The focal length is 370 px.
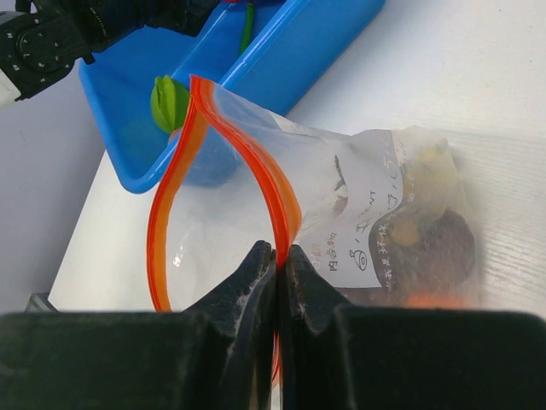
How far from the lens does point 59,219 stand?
71.2 centimetres

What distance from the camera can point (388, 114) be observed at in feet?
1.302

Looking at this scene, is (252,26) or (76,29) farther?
(252,26)

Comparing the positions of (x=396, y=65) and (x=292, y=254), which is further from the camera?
(x=396, y=65)

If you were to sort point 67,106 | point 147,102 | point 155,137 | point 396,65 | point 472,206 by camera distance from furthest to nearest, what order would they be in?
point 67,106, point 147,102, point 155,137, point 396,65, point 472,206

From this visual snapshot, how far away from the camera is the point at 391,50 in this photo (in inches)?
16.27

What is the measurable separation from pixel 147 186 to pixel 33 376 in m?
0.393

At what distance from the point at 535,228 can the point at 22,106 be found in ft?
2.421

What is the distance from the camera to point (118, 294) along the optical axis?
0.585 metres

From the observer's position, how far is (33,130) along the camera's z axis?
2.101ft

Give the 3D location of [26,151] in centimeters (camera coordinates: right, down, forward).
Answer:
(-42.6, -9.2, 64.3)

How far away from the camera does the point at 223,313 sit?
8.1 centimetres

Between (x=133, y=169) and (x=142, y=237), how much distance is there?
0.582ft

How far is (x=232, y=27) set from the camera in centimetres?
57.5

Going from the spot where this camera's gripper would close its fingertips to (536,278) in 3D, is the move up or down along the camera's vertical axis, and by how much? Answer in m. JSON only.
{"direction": "down", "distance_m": 0.042}

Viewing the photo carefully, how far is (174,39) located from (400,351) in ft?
2.135

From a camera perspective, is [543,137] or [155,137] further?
[155,137]

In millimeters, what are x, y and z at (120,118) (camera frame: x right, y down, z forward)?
(-212, -121, 516)

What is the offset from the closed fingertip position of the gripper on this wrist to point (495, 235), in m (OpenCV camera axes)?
(0.193, 0.009, 0.165)

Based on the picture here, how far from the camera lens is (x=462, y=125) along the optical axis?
0.351m

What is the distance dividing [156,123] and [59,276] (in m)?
0.365

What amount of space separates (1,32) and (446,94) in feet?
1.342

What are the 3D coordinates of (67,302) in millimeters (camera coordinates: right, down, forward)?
(-364, 173, 660)

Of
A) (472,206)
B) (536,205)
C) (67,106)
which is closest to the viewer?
(536,205)

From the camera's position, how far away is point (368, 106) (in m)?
0.413

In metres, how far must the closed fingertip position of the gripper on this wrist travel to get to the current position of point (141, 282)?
0.467

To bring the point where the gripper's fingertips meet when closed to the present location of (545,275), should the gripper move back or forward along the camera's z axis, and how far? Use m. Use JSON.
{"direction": "forward", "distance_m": 0.139}
